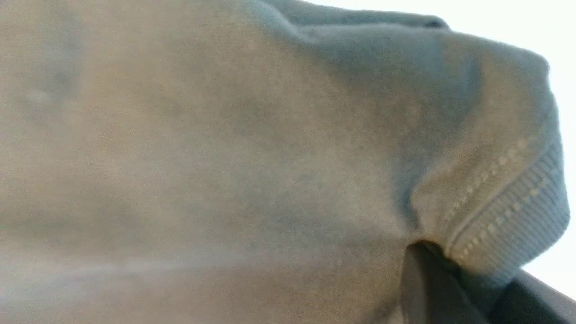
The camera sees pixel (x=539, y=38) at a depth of 15 centimeters.
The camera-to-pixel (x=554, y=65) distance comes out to 15 centimeters.
